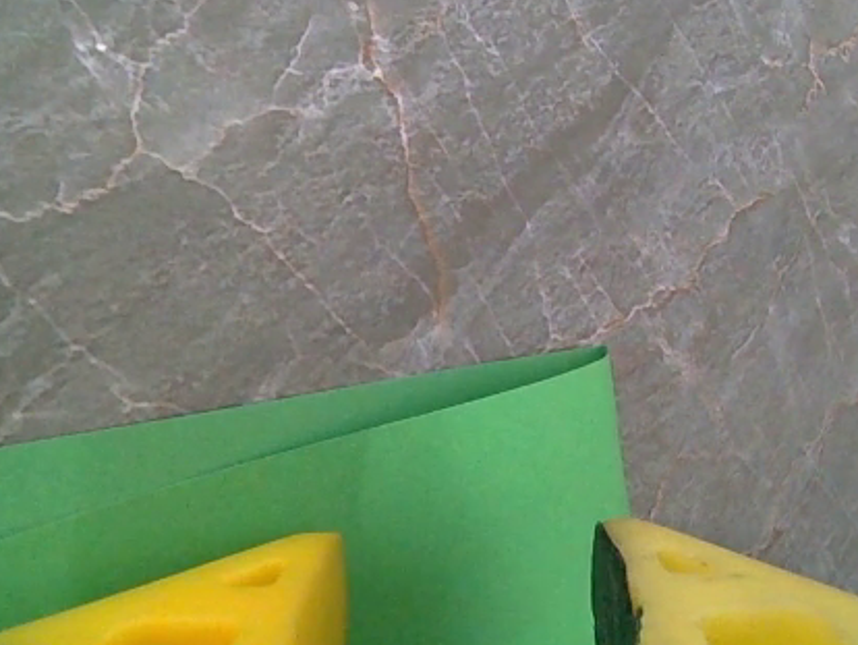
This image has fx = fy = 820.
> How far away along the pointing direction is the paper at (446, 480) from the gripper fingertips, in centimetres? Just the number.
1.6
